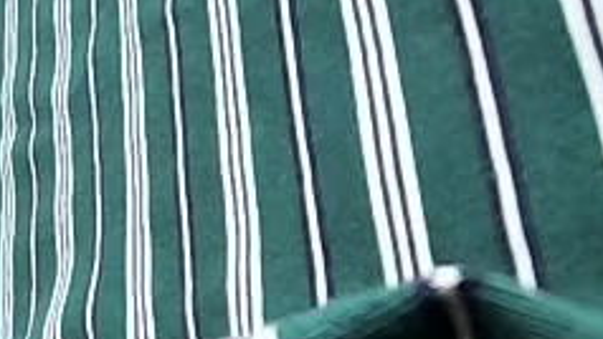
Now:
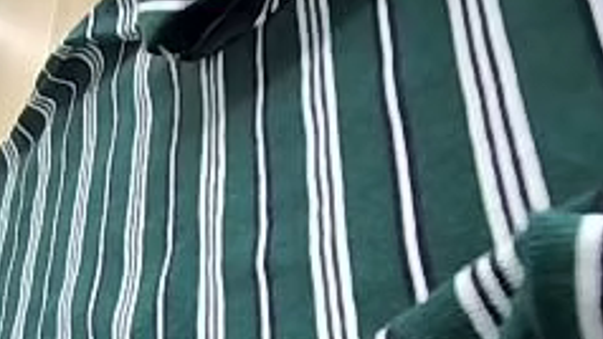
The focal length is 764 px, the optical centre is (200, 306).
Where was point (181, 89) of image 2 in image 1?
out of view
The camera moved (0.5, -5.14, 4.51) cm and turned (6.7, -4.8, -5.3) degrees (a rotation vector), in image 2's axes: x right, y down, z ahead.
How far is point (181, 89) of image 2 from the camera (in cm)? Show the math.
Match in image 1: out of view, so can't triangulate
Estimated depth ≈ 24.0 cm
